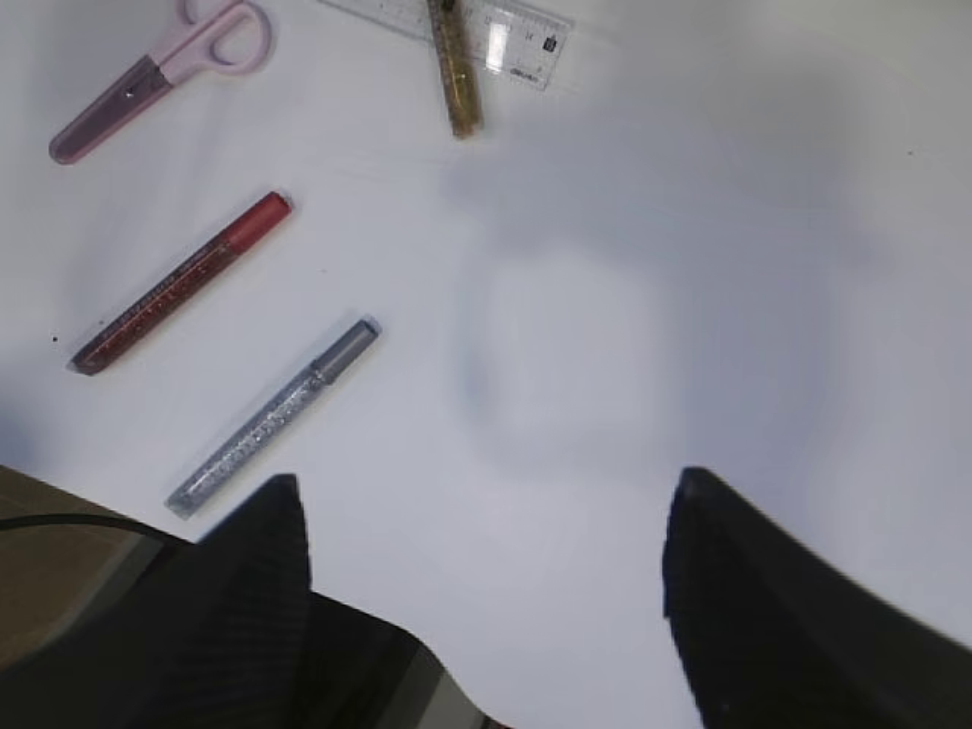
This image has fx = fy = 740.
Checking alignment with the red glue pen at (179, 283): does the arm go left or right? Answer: Left
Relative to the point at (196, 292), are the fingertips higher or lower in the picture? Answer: Lower
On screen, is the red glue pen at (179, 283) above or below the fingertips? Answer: Above
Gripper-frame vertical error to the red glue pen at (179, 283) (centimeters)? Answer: Down by 5.0 centimeters
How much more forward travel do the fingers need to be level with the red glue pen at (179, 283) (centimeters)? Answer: 23.5 centimeters
